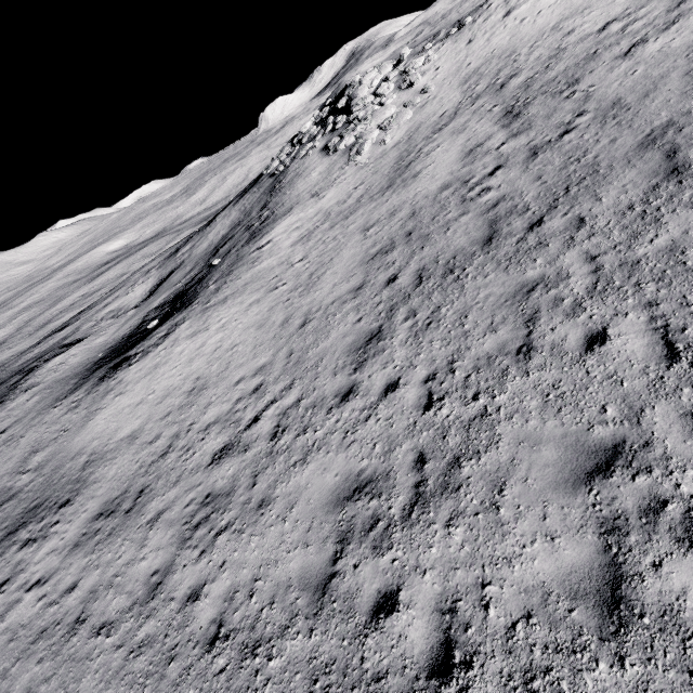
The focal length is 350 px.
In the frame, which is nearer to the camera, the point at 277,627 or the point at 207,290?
the point at 277,627

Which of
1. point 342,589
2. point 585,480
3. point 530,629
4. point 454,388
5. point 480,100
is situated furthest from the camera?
point 480,100

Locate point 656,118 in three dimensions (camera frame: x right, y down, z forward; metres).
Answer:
(8.41, -6.18, 9.39)

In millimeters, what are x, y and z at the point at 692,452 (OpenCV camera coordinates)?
(4770, 1456, 4777)

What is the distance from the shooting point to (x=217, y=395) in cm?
1143

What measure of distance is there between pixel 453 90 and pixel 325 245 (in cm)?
1095

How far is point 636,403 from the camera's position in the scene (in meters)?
5.50

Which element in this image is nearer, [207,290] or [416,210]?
[416,210]

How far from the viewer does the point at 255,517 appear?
7531 millimetres

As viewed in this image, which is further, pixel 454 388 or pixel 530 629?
pixel 454 388

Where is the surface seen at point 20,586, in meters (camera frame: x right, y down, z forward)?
(-8.78, 6.45, 9.32)

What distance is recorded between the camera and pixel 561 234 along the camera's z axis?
8.53 m

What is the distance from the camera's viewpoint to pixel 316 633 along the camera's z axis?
17.9 feet

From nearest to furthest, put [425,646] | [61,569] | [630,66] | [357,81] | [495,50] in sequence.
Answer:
1. [425,646]
2. [61,569]
3. [630,66]
4. [495,50]
5. [357,81]

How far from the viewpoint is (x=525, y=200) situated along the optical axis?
10.0m

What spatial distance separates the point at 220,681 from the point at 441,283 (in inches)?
373

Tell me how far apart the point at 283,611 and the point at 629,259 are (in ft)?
31.1

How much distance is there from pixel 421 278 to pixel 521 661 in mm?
8328

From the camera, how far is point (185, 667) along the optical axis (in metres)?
6.01

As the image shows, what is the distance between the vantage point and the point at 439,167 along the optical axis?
14.0m

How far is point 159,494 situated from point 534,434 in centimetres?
939

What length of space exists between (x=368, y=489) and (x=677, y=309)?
643 centimetres

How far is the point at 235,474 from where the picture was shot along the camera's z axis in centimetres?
873
